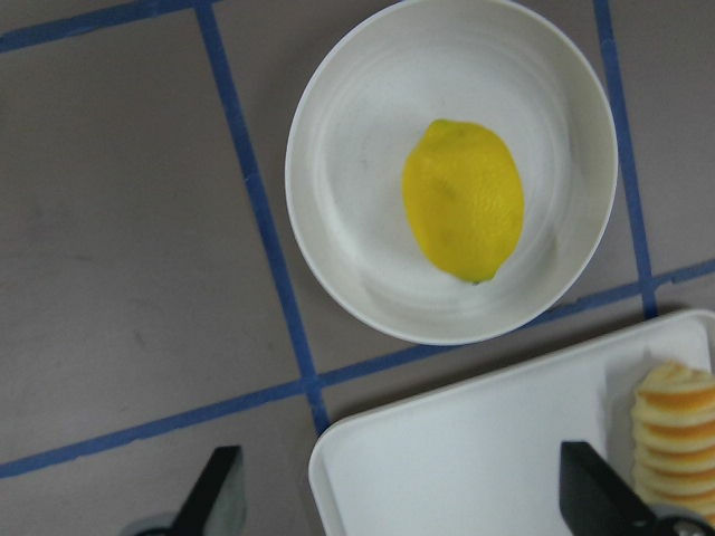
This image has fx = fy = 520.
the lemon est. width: 0.063 meters
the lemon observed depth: 0.262 meters
